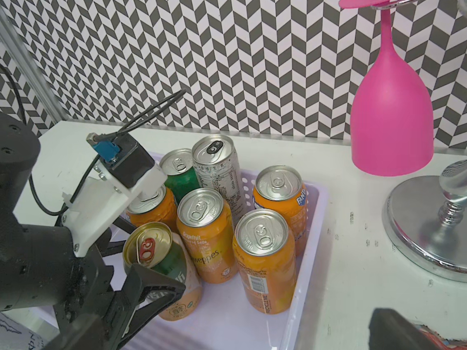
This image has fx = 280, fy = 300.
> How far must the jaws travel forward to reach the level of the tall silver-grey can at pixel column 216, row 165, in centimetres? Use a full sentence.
The axial distance from the jaws to the tall silver-grey can at pixel column 216, row 165 is 23.1 cm.
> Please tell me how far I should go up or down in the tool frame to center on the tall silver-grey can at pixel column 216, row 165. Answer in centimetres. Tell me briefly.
Move 6.3 cm down.
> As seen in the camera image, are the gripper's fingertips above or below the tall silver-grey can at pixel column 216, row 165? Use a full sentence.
In the camera image, the gripper's fingertips are below the tall silver-grey can at pixel column 216, row 165.
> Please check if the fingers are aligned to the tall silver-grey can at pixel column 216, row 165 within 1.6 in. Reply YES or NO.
NO.
